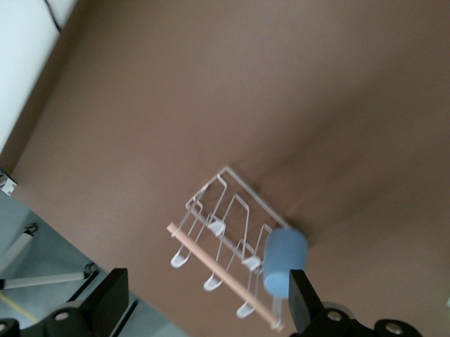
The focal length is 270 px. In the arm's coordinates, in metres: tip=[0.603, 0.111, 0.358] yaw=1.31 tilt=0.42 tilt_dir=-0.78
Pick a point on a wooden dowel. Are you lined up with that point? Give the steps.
Wooden dowel: at (195, 249)
Where the gripper would land: (264, 119)
Offset right in the picture ≈ -0.081 m
Offset up in the picture ≈ -0.157 m
Picture right, in the arm's axes = (cos(yaw), sin(yaw)) = (cos(1.31), sin(1.31)) = (0.258, 0.966)
Picture up, in the arm's axes = (-sin(yaw), cos(yaw)) = (-0.966, 0.258)
Move = offset right × picture right + offset up × picture up = -0.081 × (0.258, 0.966) + (-0.157) × (-0.966, 0.258) = (0.131, -0.119) m
Target = tip + move = (0.603, 0.111) + (0.131, -0.119) = (0.734, -0.008) m
Distance to move = √(0.131² + (-0.119)²) = 0.177 m
Lined up (within 0.02 m)? 0.177 ≥ 0.02, so no
